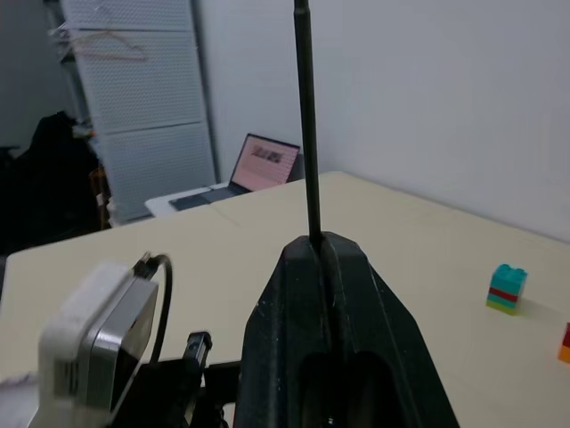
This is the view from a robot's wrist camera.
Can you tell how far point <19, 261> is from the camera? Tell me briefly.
58.9 centimetres.
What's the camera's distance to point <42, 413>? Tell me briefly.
Estimated at 12.7 centimetres.
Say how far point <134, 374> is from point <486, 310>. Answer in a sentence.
They're about 40.8 centimetres apart.
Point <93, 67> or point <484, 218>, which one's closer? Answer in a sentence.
Pretty sure it's point <484, 218>.
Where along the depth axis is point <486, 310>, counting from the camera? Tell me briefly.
41.4 centimetres from the camera.
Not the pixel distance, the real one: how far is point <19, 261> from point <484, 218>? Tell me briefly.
Roughly 82.5 centimetres.
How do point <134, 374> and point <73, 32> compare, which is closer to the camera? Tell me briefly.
Should be point <134, 374>.
